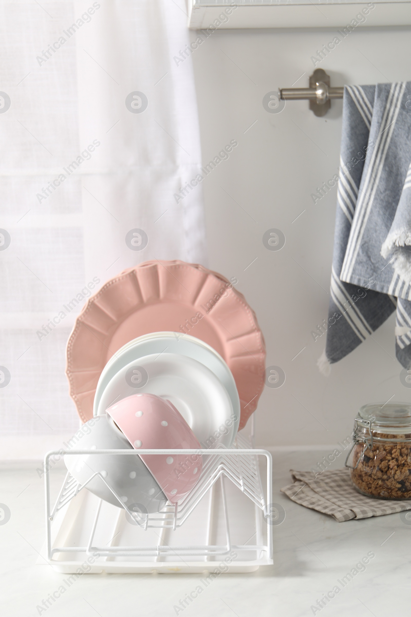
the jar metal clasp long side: 8 cm.
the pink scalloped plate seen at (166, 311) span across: 30 cm.
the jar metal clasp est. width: 3 cm.
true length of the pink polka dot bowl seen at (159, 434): 15 cm.
